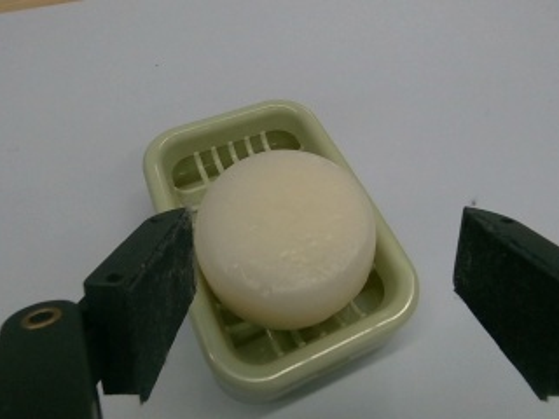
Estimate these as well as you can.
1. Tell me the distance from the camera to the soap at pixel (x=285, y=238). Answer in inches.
5.1 in
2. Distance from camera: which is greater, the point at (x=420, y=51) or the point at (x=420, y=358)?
the point at (x=420, y=51)
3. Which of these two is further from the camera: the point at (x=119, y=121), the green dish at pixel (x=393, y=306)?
the point at (x=119, y=121)
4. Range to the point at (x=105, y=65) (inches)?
9.7 in
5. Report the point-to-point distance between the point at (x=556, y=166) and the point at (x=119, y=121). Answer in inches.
10.0 in
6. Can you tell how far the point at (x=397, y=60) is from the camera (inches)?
10.1 in
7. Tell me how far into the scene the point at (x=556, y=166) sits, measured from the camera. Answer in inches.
8.4 in
